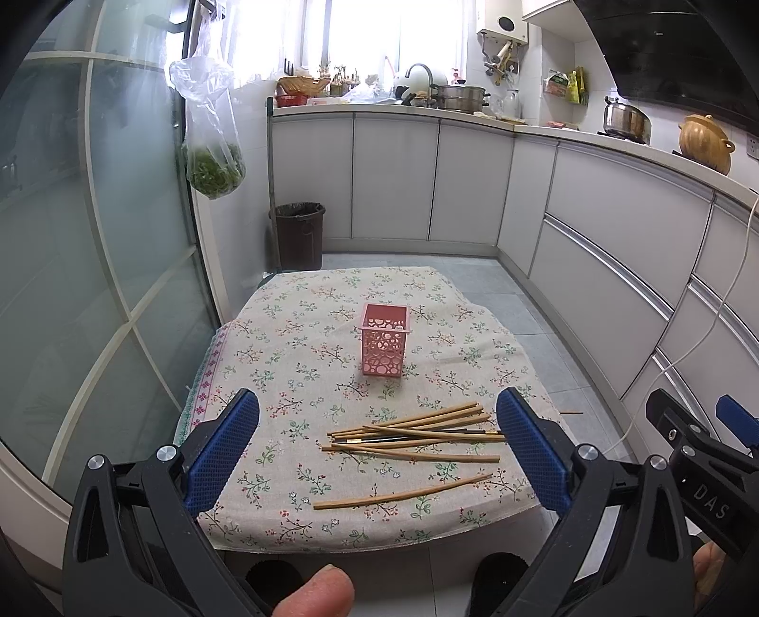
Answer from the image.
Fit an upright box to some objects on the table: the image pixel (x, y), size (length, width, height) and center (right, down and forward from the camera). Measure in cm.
pink plastic basket: [383, 327]; [8.7, 8.1, 10.3]; [0.8, 5.5, 51.6] cm

